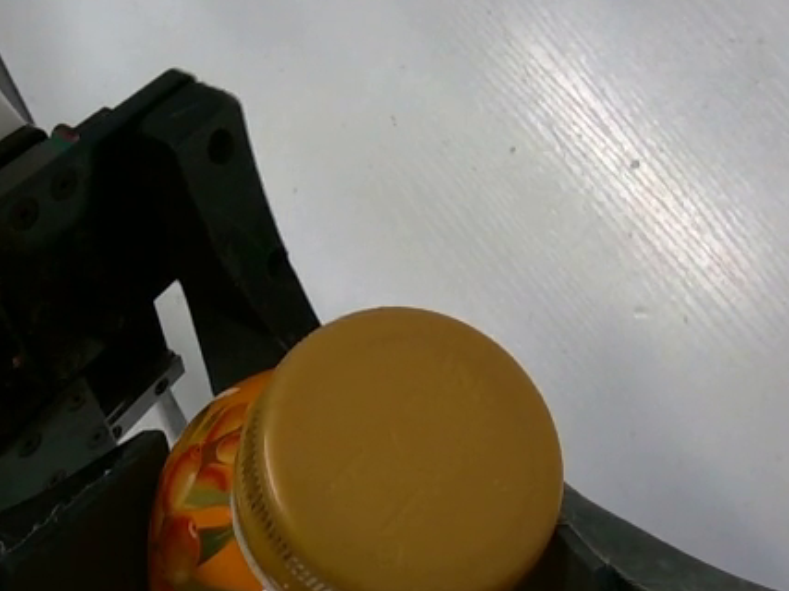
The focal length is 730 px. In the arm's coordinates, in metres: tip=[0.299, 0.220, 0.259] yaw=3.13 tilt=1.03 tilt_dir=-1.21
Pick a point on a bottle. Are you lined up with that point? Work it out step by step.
Bottle: pixel (363, 494)
Spot straight below the gripper: (324, 451)
Error right in the image ≈ 0.040 m
Error up in the image ≈ -0.001 m
Image right, in the arm's axes = (cos(yaw), sin(yaw)) = (cos(3.13), sin(3.13)) = (-1.000, 0.012)
Image up, in the arm's axes = (-sin(yaw), cos(yaw)) = (-0.012, -1.000)
Move = error right · image right + error up · image up = 0.040 · (-1.000, 0.012) + (-0.001) · (-0.012, -1.000) = (-0.040, 0.001) m
Goal = tip + move = (0.299, 0.220) + (-0.040, 0.001) = (0.259, 0.221) m
Length of the move = √((-0.040)² + 0.001²) = 0.040 m
Lined up (within 0.02 m)? 0.040 ≥ 0.02, so no
